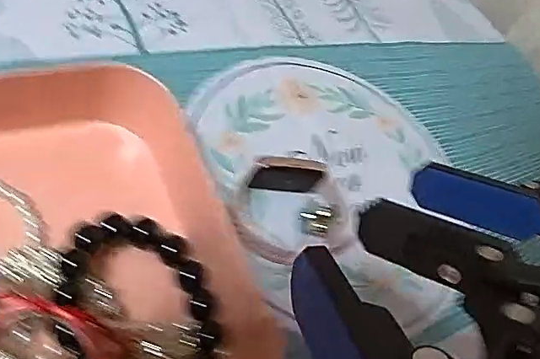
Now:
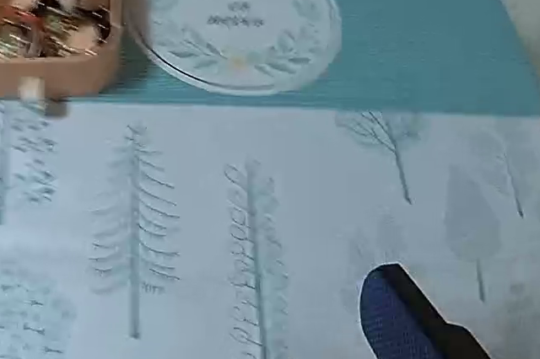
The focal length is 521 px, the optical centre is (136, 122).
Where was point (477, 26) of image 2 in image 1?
out of view
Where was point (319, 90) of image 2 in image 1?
hidden
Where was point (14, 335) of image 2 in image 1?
out of view
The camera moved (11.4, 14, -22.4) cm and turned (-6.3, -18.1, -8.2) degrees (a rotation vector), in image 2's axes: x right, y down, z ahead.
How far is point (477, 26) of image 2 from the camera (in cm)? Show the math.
In image 1: out of view, so can't triangulate
Estimated depth ≈ 46.7 cm
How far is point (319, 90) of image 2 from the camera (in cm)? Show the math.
In image 1: hidden, so can't triangulate
Estimated depth ≈ 42.2 cm
